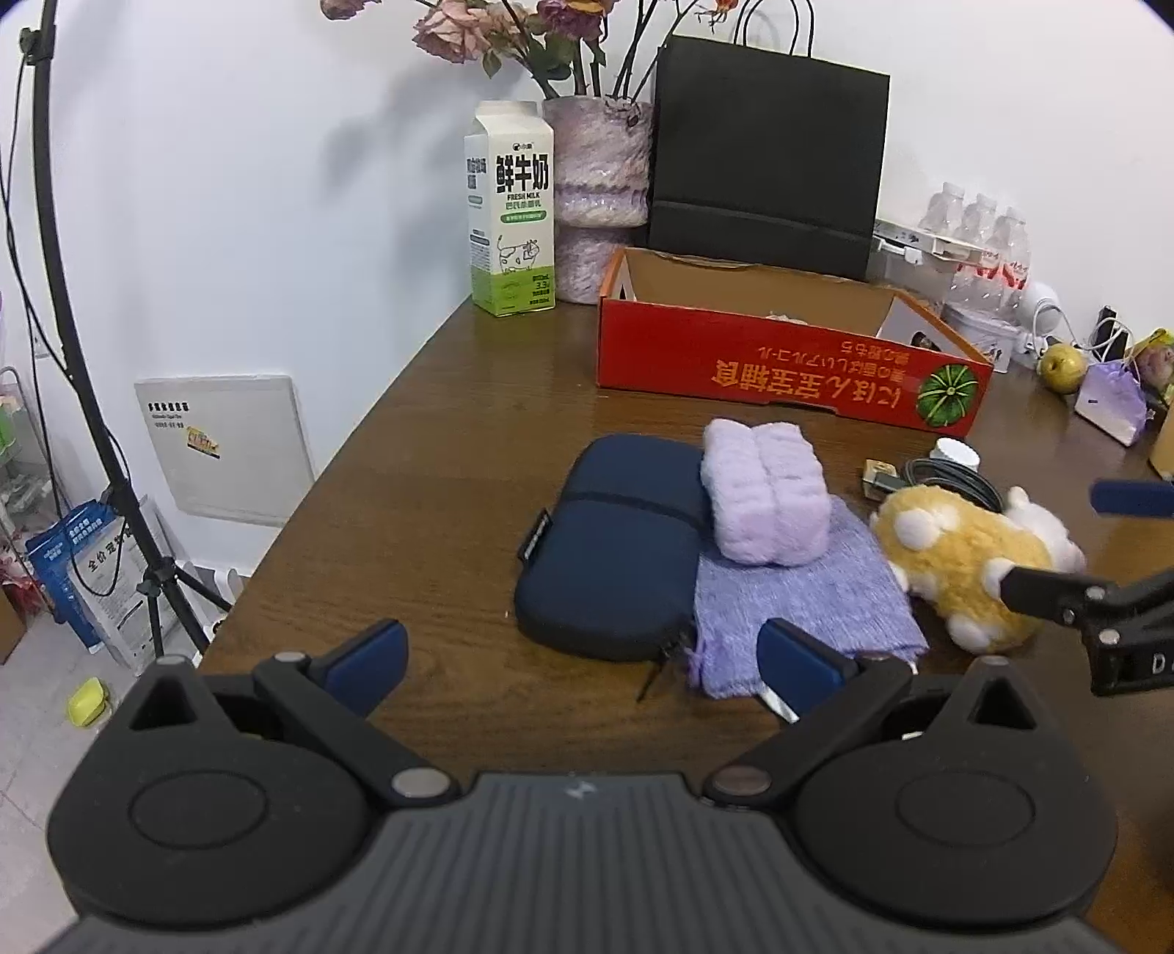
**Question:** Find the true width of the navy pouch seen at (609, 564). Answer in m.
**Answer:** 0.072

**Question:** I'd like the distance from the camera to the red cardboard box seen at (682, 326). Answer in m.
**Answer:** 0.370

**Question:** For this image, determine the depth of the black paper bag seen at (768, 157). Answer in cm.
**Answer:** 48.2

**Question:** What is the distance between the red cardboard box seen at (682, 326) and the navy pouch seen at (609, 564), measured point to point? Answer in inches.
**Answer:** 8.7

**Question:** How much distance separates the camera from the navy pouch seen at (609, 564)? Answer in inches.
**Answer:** 8.5

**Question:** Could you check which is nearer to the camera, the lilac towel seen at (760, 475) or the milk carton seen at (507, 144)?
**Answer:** lilac towel

